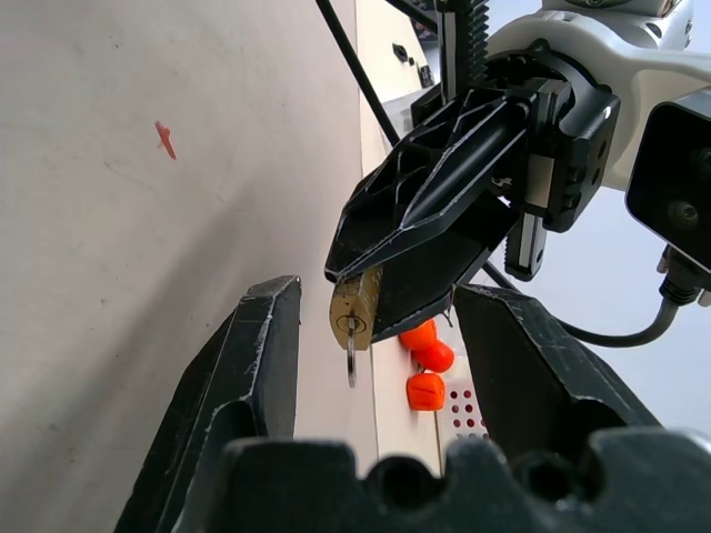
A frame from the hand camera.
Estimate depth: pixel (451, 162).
104mm

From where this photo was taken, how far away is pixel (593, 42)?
129mm

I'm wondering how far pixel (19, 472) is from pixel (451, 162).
113mm

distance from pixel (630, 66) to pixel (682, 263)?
65mm

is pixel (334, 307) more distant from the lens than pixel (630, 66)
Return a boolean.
false

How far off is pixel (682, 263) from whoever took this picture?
141mm

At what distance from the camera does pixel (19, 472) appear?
86mm

